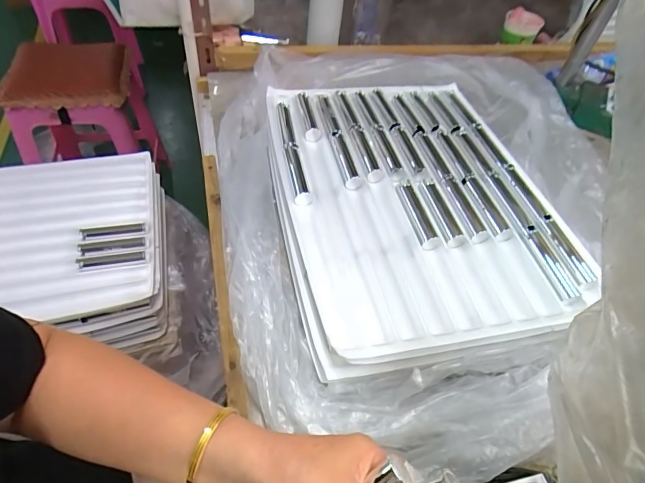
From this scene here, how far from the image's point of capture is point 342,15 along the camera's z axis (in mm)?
822

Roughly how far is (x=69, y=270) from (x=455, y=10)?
1123 millimetres

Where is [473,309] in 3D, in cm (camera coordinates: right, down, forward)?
(16.5, 7.4, 44.0)

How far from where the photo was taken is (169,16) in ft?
2.24

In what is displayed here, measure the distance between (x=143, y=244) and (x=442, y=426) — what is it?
49.1cm

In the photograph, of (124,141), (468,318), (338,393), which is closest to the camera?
(338,393)

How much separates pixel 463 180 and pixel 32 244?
2.074 ft

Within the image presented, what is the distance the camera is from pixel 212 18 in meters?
0.82

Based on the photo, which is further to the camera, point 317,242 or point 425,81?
point 425,81

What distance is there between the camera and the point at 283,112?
0.57 meters

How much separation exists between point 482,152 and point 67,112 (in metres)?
1.05

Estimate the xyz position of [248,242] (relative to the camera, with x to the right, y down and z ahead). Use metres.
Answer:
(-0.085, 0.001, 0.458)

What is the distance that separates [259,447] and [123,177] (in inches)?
23.81

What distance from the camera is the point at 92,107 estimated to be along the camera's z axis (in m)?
1.08

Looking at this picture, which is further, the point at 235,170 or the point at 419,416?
the point at 235,170

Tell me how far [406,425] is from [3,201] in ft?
2.33

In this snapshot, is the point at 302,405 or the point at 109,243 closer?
the point at 302,405

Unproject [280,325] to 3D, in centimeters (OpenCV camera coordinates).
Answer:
(-4.4, 8.9, 42.1)

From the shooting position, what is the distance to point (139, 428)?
27.3cm

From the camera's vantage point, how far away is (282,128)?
0.55m

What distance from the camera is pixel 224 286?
46.8 centimetres

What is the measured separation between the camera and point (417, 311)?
1.411 ft

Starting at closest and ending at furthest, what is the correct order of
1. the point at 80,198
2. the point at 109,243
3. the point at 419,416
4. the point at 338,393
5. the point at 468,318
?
the point at 419,416 → the point at 338,393 → the point at 468,318 → the point at 109,243 → the point at 80,198
